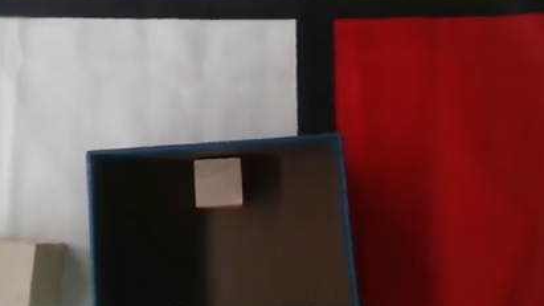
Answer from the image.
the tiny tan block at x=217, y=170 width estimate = 2.9 centimetres.
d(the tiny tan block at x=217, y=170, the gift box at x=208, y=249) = 5.8 centimetres.
